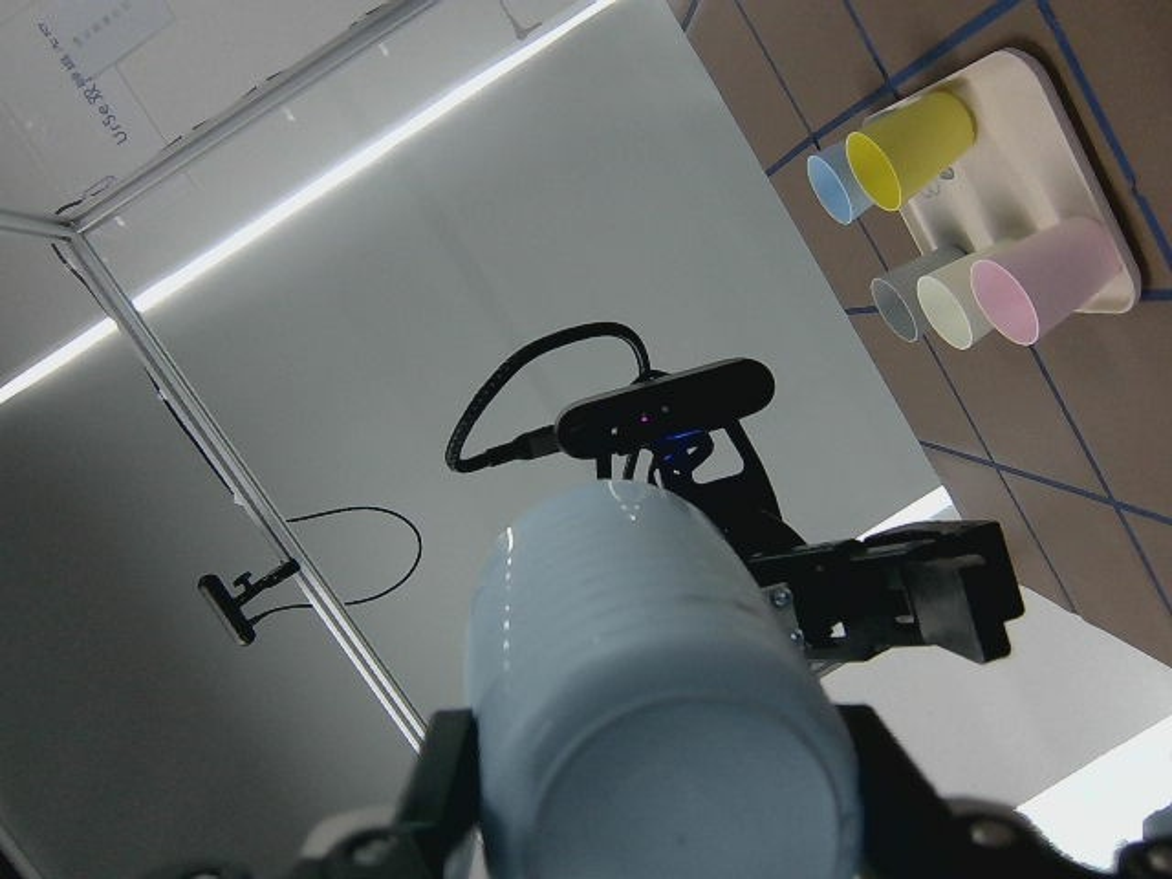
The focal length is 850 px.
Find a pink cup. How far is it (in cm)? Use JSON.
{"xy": [1031, 284], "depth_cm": 62.4}
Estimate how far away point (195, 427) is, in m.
1.263
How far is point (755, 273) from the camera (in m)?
2.392
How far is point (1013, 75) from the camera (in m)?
0.628
